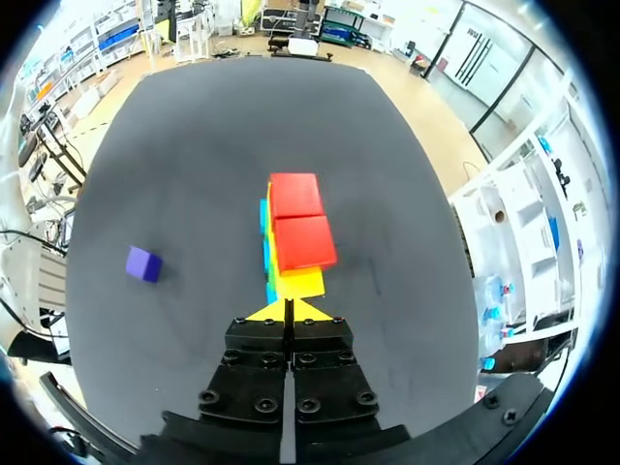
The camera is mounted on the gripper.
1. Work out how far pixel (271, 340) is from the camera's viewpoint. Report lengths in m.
Roughly 0.071 m.
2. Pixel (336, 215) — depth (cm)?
Estimated at 25.9 cm.
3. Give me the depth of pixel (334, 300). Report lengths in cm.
Its depth is about 21.7 cm.
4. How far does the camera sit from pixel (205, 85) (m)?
Depth: 0.336 m.
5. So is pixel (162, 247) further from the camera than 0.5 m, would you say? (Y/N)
N
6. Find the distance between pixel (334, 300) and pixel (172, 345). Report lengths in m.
I get 0.192 m.
